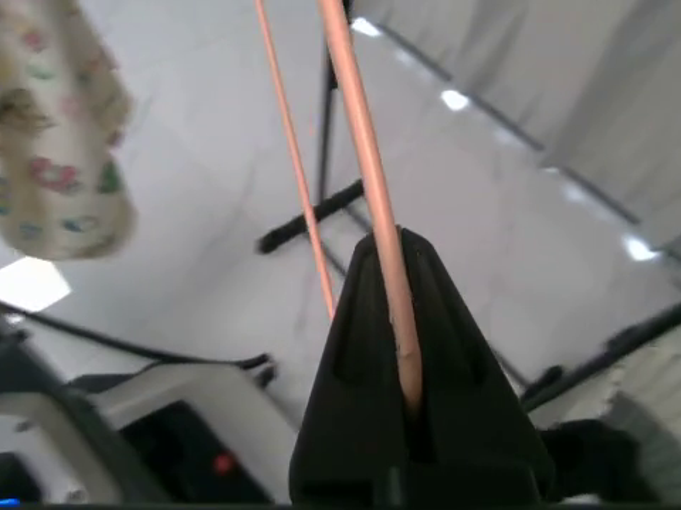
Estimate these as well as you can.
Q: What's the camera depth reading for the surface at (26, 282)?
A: 113.5 cm
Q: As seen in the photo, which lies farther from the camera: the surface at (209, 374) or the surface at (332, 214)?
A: The surface at (332, 214)
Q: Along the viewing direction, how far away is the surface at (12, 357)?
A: 34.1 cm
